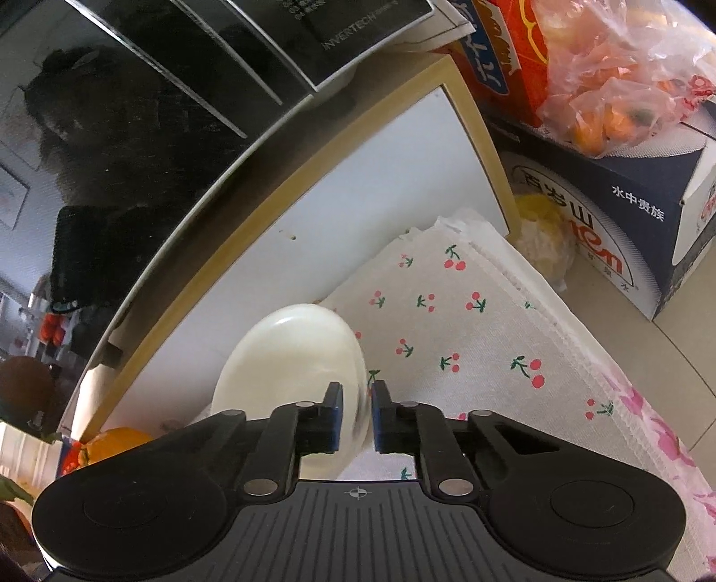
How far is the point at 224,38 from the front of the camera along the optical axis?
9.5 cm

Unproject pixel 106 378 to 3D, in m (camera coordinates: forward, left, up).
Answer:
(0.257, 0.250, -0.069)

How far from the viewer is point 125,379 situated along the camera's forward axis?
245 mm

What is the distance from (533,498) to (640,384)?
43.6 centimetres

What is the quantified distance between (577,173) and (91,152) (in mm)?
422

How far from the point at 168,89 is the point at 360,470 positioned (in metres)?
0.203

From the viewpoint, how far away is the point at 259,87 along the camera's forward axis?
0.380 feet

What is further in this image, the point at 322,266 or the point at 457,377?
the point at 322,266

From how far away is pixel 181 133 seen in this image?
120 mm

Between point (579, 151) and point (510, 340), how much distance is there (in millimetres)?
260

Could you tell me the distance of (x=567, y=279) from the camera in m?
0.436

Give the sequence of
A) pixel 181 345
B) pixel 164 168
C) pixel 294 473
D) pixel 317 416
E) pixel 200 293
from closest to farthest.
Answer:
pixel 294 473 < pixel 317 416 < pixel 164 168 < pixel 200 293 < pixel 181 345

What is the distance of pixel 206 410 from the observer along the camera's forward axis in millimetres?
278

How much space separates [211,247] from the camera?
0.212 m

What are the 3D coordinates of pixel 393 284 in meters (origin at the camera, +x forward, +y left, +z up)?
(0.212, -0.022, 0.016)

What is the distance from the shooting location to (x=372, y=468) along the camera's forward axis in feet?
0.508

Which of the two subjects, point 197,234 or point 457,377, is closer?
point 457,377

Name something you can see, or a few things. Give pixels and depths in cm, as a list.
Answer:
- blue box (604, 215): 29.9 cm
